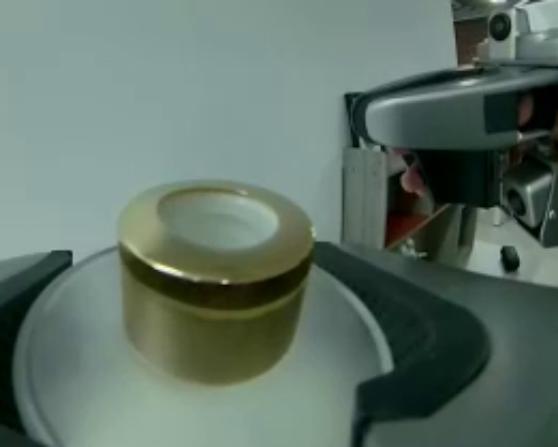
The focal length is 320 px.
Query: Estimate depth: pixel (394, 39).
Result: 38.2 in.
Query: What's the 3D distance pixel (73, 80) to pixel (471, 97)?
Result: 20.4 in.
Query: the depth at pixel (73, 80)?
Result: 16.0 in.
